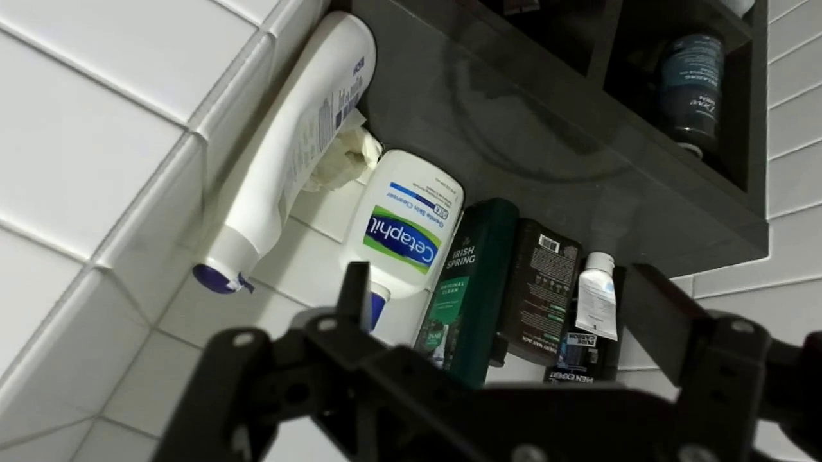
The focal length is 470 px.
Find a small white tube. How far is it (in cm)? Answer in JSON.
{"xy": [596, 296], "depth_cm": 49.4}
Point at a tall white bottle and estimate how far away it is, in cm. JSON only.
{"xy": [309, 128], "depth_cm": 33.3}
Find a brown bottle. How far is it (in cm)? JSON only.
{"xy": [543, 289], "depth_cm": 47.8}
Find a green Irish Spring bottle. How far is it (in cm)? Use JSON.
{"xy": [475, 275], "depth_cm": 45.4}
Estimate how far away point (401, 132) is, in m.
0.449
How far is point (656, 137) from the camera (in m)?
0.402
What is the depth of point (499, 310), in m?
0.456
